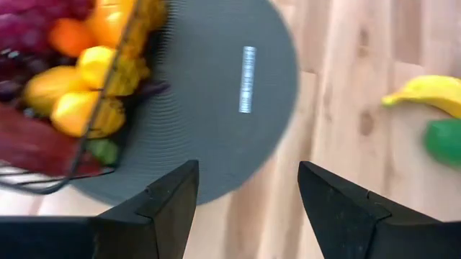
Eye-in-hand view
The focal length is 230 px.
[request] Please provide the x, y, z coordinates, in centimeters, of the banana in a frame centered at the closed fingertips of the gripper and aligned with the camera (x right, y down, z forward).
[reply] (23.5, -6.9, 16.9)
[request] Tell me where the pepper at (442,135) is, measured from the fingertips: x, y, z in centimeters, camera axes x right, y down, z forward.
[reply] (22.8, -1.4, 15.1)
